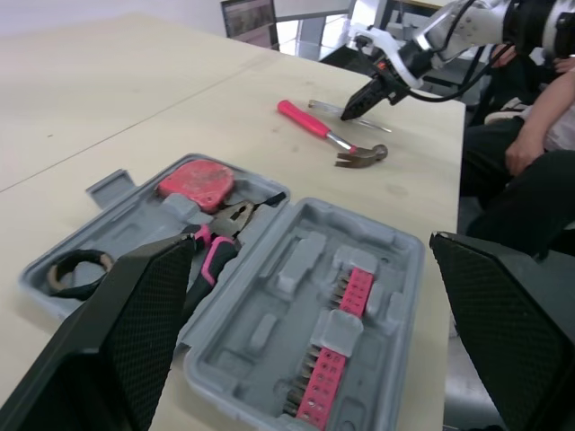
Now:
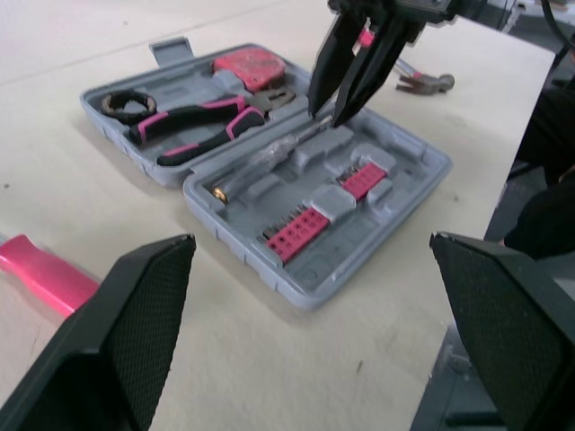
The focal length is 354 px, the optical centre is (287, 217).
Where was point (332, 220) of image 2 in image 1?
[349, 355]
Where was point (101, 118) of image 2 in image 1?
[53, 303]
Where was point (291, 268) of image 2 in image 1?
out of view
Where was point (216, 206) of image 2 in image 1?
[230, 386]
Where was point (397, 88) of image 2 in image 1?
[336, 165]
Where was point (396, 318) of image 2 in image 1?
out of view
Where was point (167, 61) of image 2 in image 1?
[109, 201]
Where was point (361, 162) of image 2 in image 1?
[345, 268]
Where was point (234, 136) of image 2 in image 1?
[214, 280]
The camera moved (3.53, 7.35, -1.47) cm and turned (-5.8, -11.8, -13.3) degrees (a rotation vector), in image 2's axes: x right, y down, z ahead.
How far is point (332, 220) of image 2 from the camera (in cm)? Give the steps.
Match in image 1: (349, 355)
Lens distortion: small
Without the rotation = (349, 355) rotated by (5.8, 11.8, 13.3) degrees = (393, 340)
Parallax in y = 340 - 220 = 120 px
Pixels from centre = 340 - 217 = 123 px
Depth = (focal length × move down - pixels from centre × move ahead) / parallax = (354 × 7.35 - 123 × (-1.47)) / 120 = (2601.9 - (-180.81)) / 120 = 2782.71 / 120 = 23.2 cm
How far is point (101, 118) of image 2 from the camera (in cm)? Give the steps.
Match in image 1: (53, 303)
Lens distortion: small
Without the rotation = (53, 303) rotated by (5.8, 11.8, 13.3) degrees = (140, 218)
Parallax in y = 218 - 118 = 100 px
Pixels from centre = 218 - 217 = 1 px
Depth = (focal length × move down - pixels from centre × move ahead) / parallax = (354 × 7.35 - 1 × (-1.47)) / 100 = (2601.9 - (-1.47)) / 100 = 2603.37 / 100 = 26.0 cm
